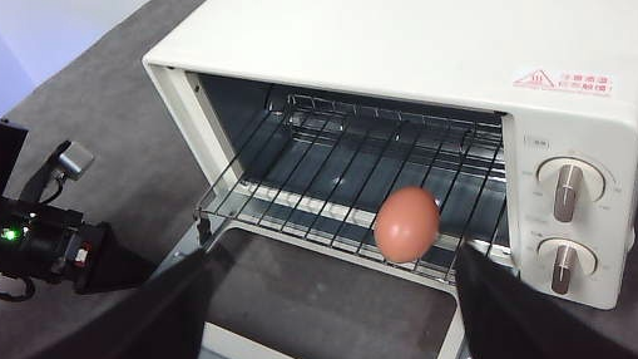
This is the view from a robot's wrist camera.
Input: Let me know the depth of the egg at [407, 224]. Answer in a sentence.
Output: It's about 39.3 centimetres away.
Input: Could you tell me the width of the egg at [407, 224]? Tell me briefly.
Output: About 4.5 centimetres, judging by the image.
